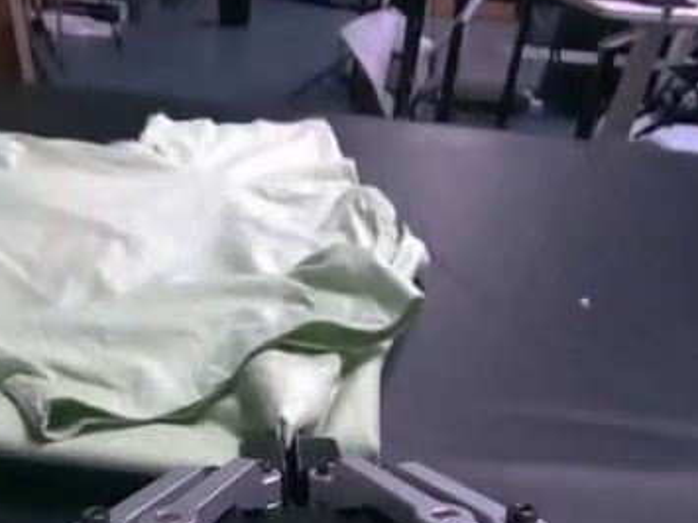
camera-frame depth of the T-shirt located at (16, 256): 12 in
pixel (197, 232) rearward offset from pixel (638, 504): 4 in
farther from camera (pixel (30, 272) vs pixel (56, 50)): pixel (56, 50)
